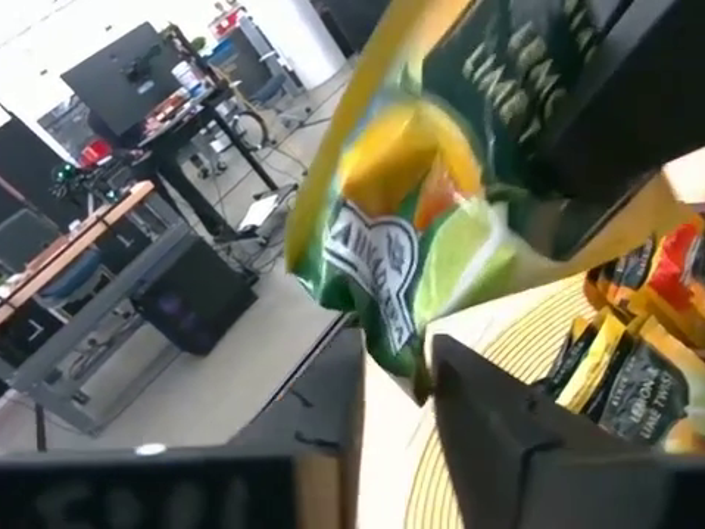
Depth-wise, of the yellow-and-green tea sachet at (390, 221) and pixel (209, 44), the nearer is the yellow-and-green tea sachet at (390, 221).
The distance from the camera to pixel (415, 255) comes out to 0.09m.
The depth at pixel (381, 226) is 0.09m.
Pixel (327, 408) appears at a camera distance of 0.07m.
Between pixel (56, 330) and pixel (36, 212), the greater distance from the camera belongs to pixel (36, 212).
The z-distance from the camera to pixel (34, 246) is 3.43m.
The actual distance between pixel (327, 408) and the yellow-and-green tea sachet at (390, 221) is close to 0.04m.
